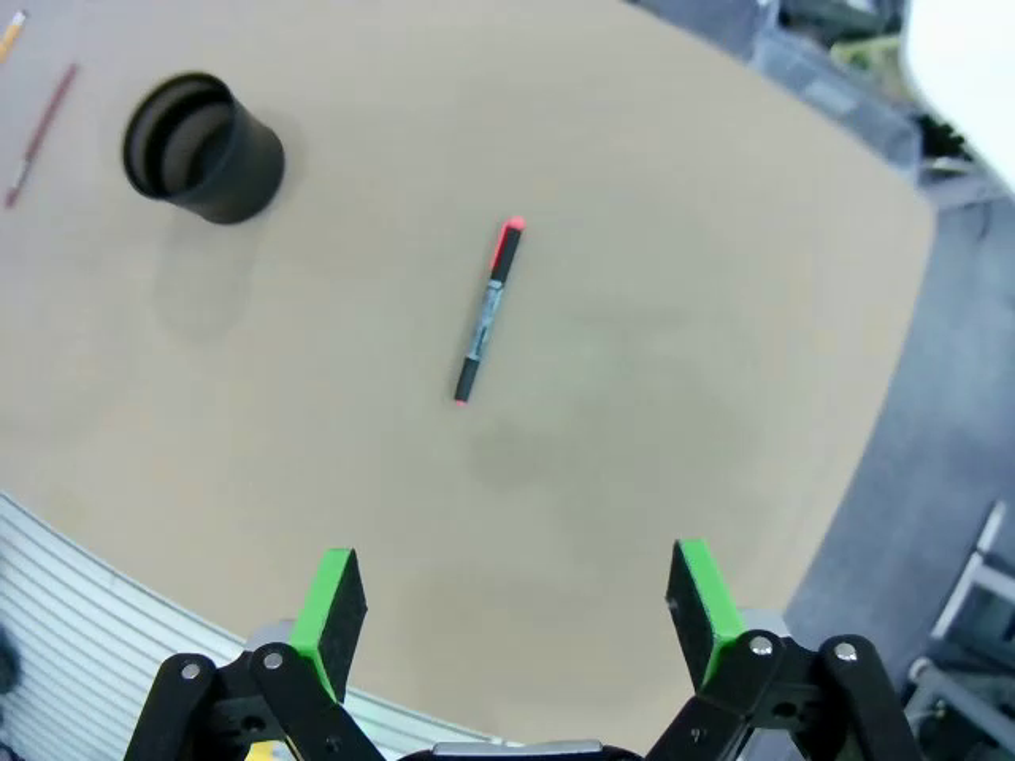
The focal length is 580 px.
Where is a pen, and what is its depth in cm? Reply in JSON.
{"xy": [513, 229], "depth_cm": 38.2}
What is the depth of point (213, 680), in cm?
8.6
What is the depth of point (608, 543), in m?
0.421
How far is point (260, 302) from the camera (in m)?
0.385
